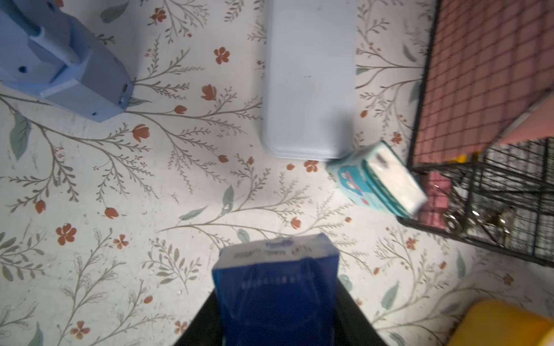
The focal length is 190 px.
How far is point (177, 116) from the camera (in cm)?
19.2
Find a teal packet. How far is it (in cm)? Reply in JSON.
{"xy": [374, 180], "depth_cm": 14.2}
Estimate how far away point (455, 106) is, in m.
0.18
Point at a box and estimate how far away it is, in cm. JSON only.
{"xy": [503, 323], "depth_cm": 19.0}
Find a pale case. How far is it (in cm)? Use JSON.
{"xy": [310, 80], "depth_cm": 18.3}
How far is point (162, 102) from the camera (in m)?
0.19
